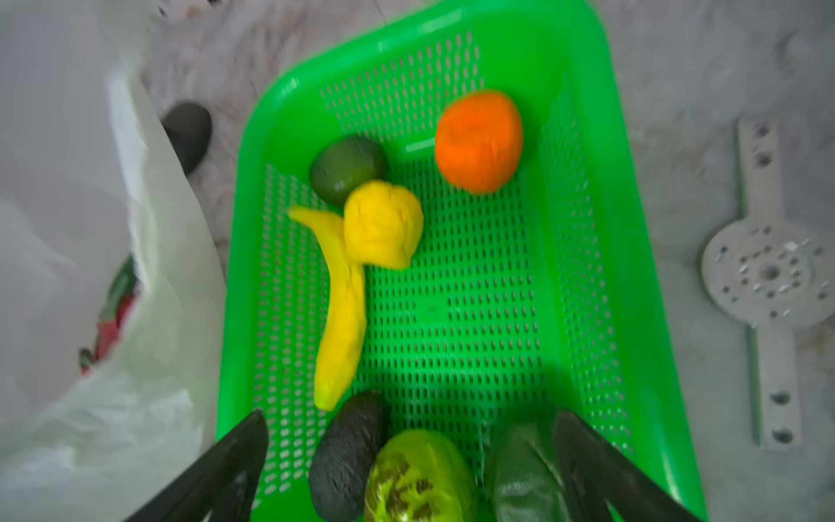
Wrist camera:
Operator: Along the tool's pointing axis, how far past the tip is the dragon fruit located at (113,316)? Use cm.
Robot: 16.3
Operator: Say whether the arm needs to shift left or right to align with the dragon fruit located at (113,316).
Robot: left
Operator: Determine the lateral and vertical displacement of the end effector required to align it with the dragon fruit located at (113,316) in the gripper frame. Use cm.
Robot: left 28.9, down 8.3
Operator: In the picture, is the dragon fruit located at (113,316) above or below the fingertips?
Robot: above
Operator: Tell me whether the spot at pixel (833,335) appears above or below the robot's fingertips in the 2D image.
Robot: above
